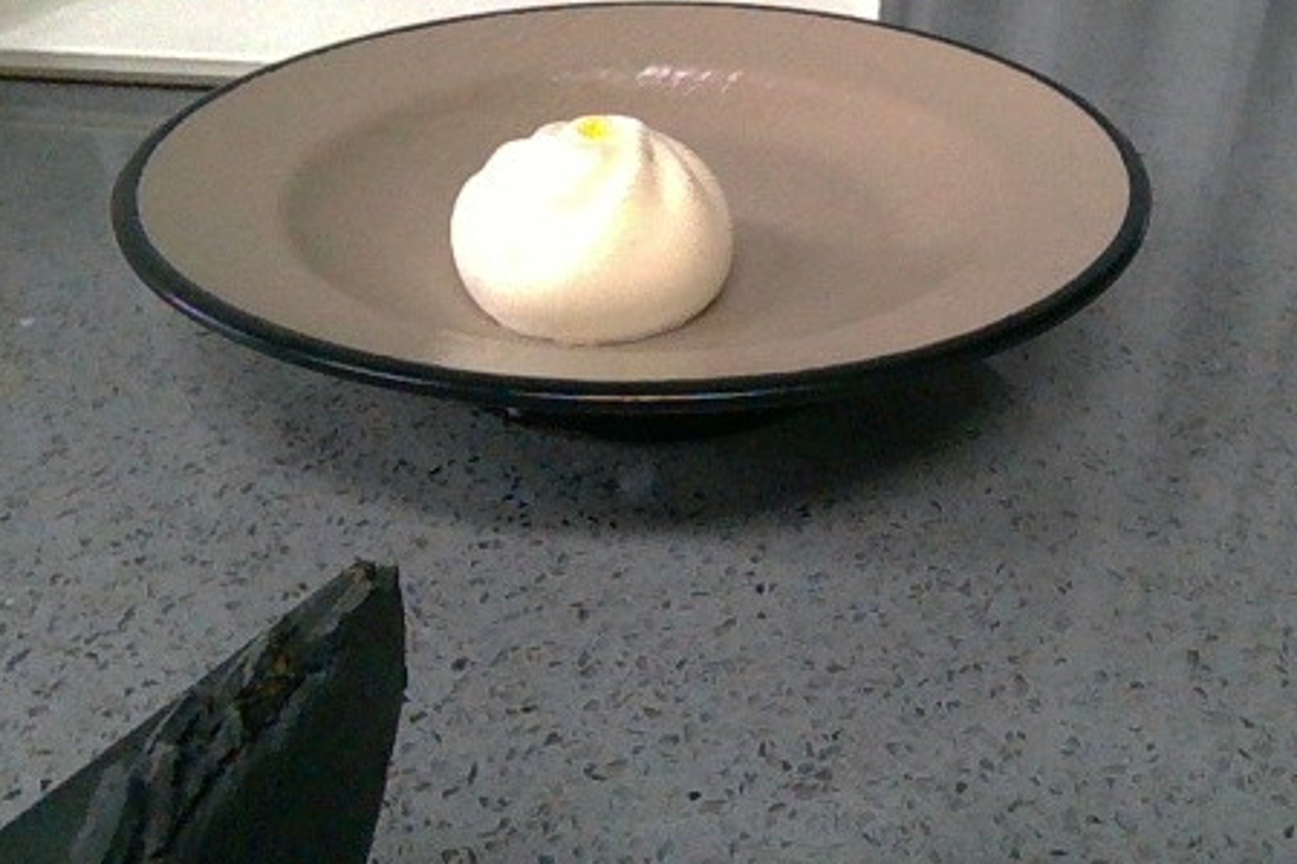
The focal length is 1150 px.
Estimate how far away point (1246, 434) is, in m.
0.250
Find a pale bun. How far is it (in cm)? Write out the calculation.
Position in the image: (593, 229)
Endpoints: (452, 231), (732, 231)
Apparent size = 732 - 452 = 280 px
True size ≈ 5.7 cm
Depth = focal length · true size / apparent size = 1150 · 5.7 / 280 = 23.4 cm
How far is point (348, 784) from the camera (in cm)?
8.8
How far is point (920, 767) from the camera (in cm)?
17.3
